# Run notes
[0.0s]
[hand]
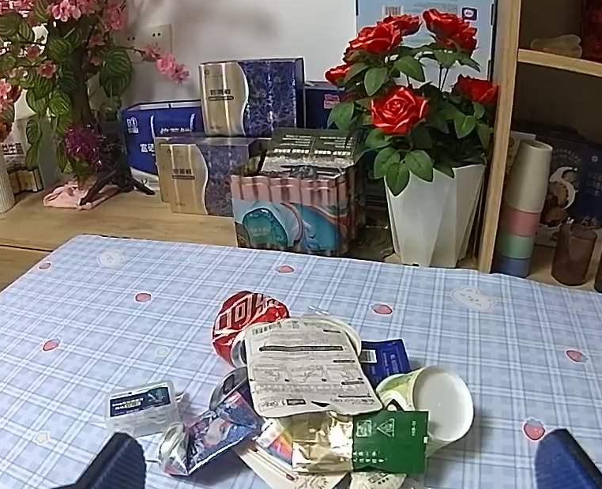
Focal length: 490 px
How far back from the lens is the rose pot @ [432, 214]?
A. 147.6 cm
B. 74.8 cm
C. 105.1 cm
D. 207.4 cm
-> B. 74.8 cm
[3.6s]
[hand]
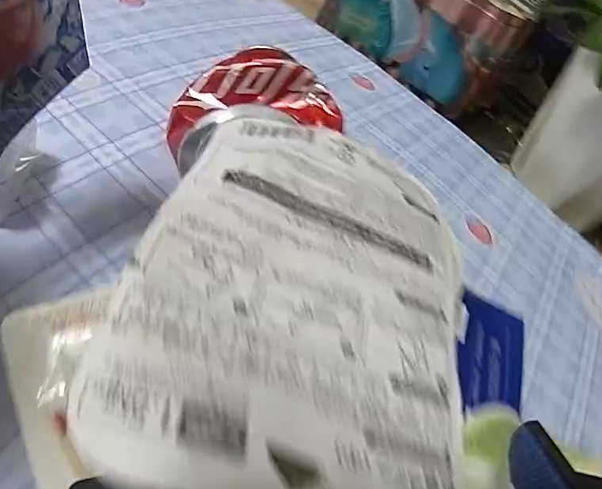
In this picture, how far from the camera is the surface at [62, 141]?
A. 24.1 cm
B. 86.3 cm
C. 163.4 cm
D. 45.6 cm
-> A. 24.1 cm
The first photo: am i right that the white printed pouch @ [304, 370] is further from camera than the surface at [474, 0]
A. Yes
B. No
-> B. No
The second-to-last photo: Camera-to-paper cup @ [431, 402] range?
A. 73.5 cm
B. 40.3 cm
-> B. 40.3 cm
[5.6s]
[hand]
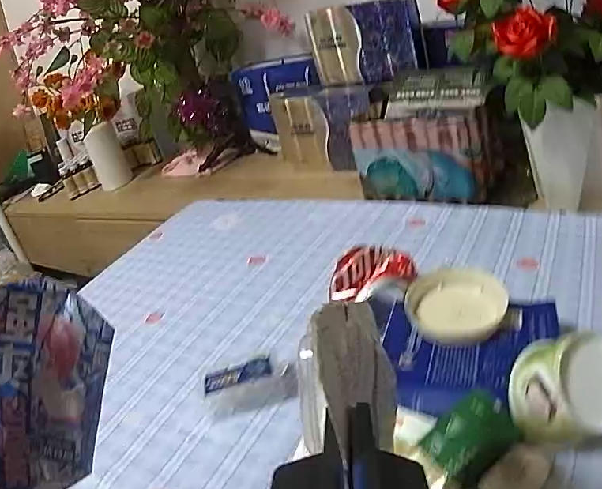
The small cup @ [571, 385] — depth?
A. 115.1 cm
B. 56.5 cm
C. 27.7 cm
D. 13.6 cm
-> C. 27.7 cm
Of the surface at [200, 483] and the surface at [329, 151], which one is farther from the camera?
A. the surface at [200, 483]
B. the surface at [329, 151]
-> B. the surface at [329, 151]
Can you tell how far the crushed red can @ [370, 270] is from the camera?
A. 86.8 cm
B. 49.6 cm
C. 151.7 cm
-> B. 49.6 cm
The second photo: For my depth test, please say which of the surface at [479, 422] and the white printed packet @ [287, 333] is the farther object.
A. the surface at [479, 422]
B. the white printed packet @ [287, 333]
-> A. the surface at [479, 422]
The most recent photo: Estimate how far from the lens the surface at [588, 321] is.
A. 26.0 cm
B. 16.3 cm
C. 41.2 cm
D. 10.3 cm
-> C. 41.2 cm
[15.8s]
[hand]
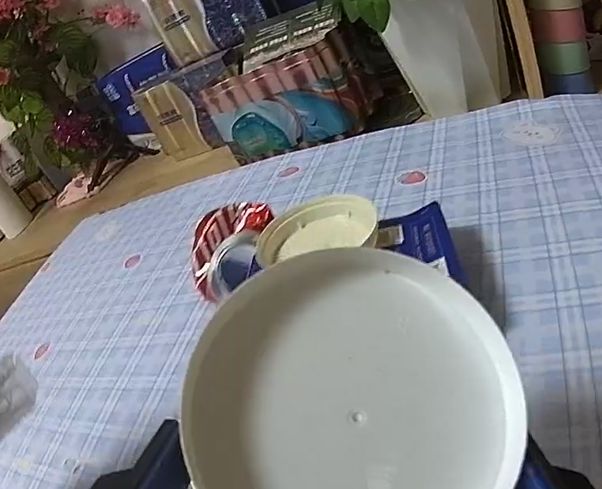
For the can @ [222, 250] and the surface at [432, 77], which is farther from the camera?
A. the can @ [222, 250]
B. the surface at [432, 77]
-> B. the surface at [432, 77]
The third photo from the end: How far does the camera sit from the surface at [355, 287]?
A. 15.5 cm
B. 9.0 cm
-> A. 15.5 cm
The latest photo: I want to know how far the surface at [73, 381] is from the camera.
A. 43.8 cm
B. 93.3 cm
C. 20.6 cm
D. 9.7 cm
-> A. 43.8 cm
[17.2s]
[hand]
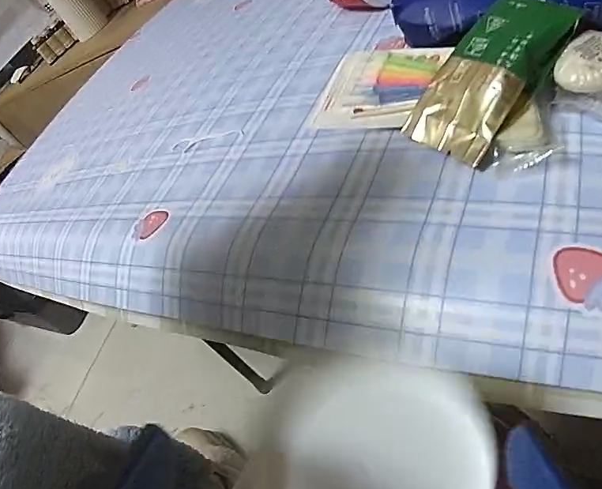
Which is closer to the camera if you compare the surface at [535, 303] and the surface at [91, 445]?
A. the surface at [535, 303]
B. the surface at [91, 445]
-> A. the surface at [535, 303]
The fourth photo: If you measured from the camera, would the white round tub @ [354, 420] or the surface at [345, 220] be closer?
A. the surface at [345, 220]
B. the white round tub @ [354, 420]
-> B. the white round tub @ [354, 420]
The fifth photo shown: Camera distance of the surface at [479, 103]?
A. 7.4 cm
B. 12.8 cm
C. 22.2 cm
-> C. 22.2 cm
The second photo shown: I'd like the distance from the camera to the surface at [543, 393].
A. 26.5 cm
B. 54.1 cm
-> A. 26.5 cm
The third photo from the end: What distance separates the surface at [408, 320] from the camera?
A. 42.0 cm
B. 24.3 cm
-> A. 42.0 cm
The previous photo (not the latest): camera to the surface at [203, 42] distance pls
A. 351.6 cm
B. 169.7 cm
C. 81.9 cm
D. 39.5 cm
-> C. 81.9 cm
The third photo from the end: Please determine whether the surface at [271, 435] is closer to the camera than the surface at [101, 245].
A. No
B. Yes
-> B. Yes
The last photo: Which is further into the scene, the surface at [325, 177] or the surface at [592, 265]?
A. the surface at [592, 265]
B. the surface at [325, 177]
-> B. the surface at [325, 177]
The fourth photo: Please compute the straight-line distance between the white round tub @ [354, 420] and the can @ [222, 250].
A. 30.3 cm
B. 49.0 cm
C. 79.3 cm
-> A. 30.3 cm
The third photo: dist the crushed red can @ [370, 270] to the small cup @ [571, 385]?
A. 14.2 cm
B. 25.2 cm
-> B. 25.2 cm
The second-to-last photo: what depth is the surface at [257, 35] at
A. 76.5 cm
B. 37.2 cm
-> A. 76.5 cm
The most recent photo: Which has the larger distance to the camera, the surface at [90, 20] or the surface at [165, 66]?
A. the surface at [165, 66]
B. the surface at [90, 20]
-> B. the surface at [90, 20]
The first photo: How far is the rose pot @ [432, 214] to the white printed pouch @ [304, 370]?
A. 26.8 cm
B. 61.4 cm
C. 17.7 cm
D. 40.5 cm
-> D. 40.5 cm
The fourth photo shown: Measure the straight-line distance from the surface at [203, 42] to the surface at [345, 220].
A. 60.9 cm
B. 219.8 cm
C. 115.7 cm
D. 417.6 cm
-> A. 60.9 cm
